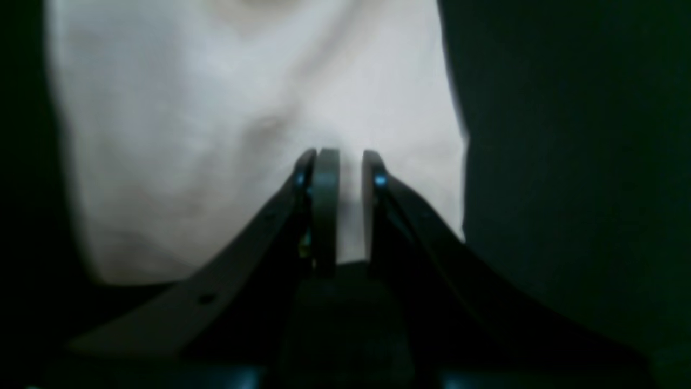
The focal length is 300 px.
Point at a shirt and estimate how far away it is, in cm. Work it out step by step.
Pixel: (189, 135)
Endpoints: (62, 143), (461, 124)
Apparent size = √((461 - 62)² + (143 - 124)²) = 399 px
Physical size ≈ 23.0 cm
Distance from the camera = focal length × physical size / apparent size = 300 × 23.0 / 399 = 17.3 cm
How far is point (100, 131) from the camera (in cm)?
17.0
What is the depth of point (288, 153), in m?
0.166
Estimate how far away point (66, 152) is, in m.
0.174
